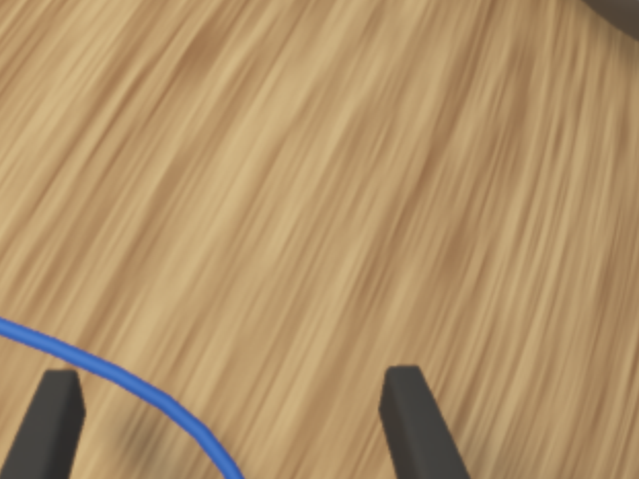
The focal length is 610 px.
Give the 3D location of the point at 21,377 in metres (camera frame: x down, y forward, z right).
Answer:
(0.031, 0.123, -0.067)

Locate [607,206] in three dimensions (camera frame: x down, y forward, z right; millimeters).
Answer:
(-12, 184, 93)

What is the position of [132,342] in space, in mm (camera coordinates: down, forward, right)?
(23, 133, -42)

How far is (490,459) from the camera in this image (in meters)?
0.15

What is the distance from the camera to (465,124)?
176mm

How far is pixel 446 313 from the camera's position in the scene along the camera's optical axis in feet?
0.51

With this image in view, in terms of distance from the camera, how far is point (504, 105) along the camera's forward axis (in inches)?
7.17

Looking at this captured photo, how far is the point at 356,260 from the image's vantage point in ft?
0.50

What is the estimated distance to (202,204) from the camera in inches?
5.78

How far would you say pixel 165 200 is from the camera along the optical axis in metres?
0.14

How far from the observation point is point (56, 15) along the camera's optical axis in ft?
0.49

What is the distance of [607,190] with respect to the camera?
0.609ft
